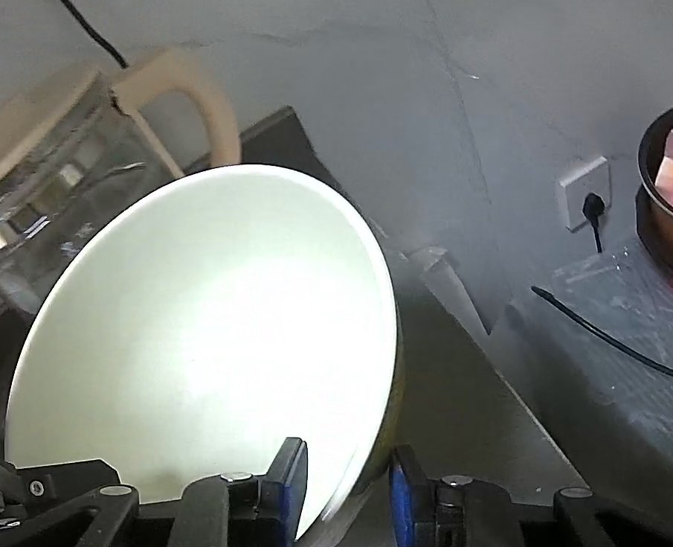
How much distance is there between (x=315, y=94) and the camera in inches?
19.45

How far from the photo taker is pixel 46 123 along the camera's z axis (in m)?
0.259

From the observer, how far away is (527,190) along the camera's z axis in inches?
26.12

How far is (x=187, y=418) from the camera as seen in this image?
197 millimetres

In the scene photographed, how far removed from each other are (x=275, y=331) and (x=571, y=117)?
57.2 cm

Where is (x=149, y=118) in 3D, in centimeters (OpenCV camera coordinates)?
(-15.2, -12.9, 42.4)

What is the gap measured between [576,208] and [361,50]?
394 millimetres

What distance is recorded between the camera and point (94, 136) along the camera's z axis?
0.286 metres

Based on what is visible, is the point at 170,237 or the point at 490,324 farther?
the point at 490,324

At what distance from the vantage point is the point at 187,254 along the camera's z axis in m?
0.197

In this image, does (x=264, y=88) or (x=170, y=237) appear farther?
(x=264, y=88)

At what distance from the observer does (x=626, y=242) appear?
0.594 metres

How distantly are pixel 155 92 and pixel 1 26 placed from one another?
168mm

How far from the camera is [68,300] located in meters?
0.187

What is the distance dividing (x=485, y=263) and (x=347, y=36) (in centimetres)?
36.3

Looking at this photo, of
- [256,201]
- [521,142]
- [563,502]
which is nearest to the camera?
[563,502]

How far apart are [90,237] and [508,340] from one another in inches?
19.14

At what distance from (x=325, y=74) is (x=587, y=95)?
345mm

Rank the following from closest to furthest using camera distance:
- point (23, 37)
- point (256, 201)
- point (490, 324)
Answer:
1. point (256, 201)
2. point (23, 37)
3. point (490, 324)

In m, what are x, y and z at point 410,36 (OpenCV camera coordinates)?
(0.069, -0.227, 0.491)

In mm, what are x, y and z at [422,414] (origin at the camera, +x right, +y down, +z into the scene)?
(46, 75, 290)

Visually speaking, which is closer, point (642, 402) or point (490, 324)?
point (642, 402)

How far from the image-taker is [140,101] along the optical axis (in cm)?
32.7
